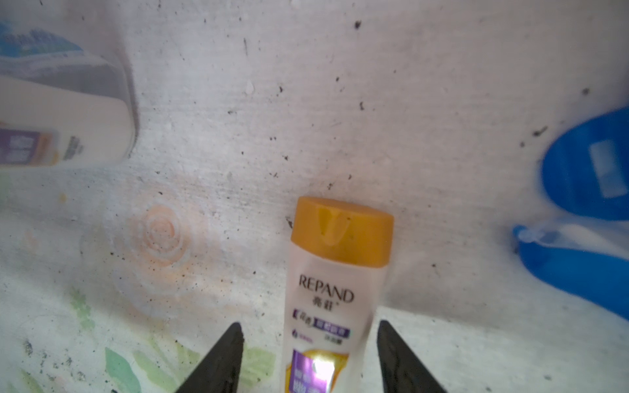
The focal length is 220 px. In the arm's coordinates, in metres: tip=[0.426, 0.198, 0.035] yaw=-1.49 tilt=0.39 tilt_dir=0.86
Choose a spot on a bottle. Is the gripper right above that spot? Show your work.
Bottle: at (341, 236)
Spot straight below the gripper: (310, 330)
Offset right in the picture ≈ 0.011 m
Offset up in the picture ≈ 0.038 m
Picture right, in the arm's axes = (cos(yaw), sin(yaw)) = (cos(-1.49), sin(-1.49)) = (0.081, -0.997)
Picture up, in the arm's axes = (-sin(yaw), cos(yaw)) = (0.997, 0.081)
Move = offset right * picture right + offset up * picture up = 0.011 * (0.081, -0.997) + 0.038 * (0.997, 0.081) = (0.039, -0.008) m
New position = tip + move = (0.426, 0.198) + (0.039, -0.008) = (0.465, 0.190) m
Length of the move = sqrt(0.039^2 + (-0.008)^2) = 0.040 m
Lined up (within 0.02 m)? 0.040 >= 0.02, so no
